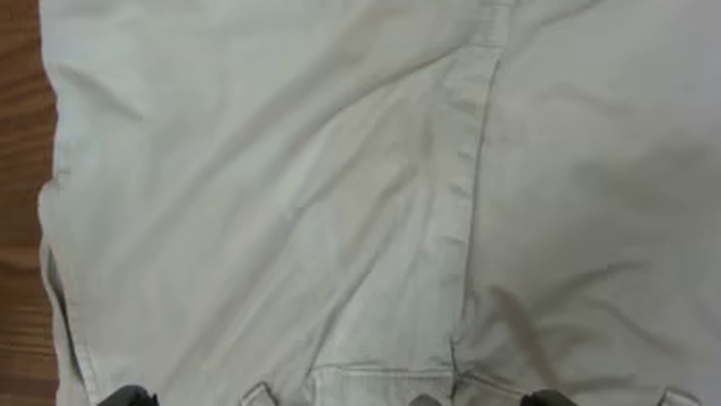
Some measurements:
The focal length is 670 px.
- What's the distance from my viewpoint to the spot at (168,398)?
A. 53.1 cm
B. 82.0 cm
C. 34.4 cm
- C
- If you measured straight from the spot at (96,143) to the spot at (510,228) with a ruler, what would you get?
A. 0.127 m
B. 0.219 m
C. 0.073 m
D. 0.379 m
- B
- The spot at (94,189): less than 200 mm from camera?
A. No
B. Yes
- A
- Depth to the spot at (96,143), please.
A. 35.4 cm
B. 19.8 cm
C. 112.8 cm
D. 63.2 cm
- A
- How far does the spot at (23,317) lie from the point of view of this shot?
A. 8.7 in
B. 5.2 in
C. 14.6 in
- C
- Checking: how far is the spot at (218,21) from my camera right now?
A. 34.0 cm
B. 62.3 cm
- A
